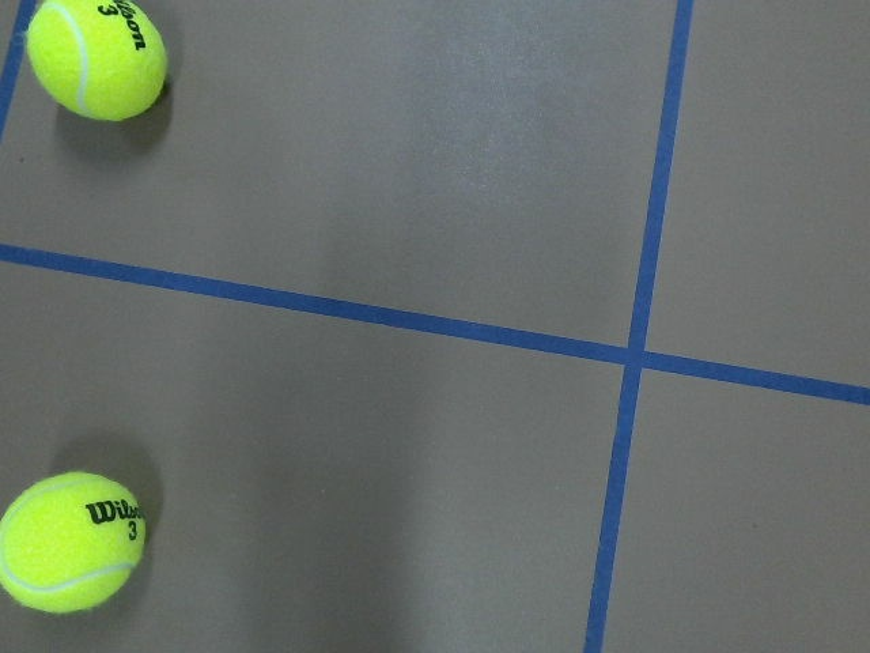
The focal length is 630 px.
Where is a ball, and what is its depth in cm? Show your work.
Pixel: (74, 531)
Edges: (72, 472), (72, 611)
Size in pixels = 611 - 472 = 139 px
Physical size ≈ 6.7 cm
Depth = focal length · physical size / size in pixels = 630 · 6.7 / 139 = 30.4 cm
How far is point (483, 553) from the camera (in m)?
0.363
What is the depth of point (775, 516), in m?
0.365
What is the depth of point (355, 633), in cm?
35.9
